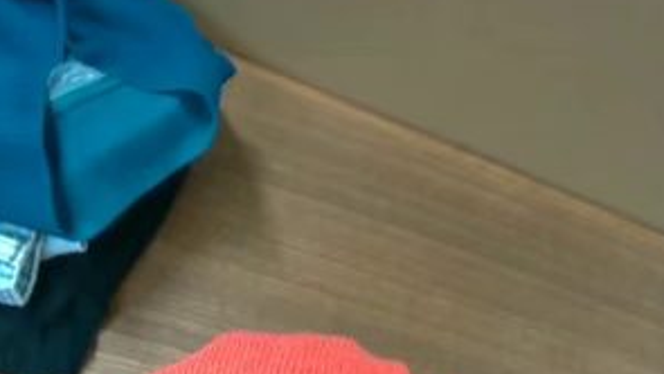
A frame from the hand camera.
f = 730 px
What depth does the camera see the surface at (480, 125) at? Maybe 585 millimetres.
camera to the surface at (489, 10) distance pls Roughly 502 millimetres.
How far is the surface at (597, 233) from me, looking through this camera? It's 598 millimetres away.
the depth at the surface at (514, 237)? Depth: 572 millimetres.
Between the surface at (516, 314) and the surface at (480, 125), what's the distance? approx 155 millimetres
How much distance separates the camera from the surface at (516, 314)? Approximately 532 millimetres.
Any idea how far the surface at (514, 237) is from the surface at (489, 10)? I'd say 178 millimetres.
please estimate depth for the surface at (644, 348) Close to 544 millimetres.
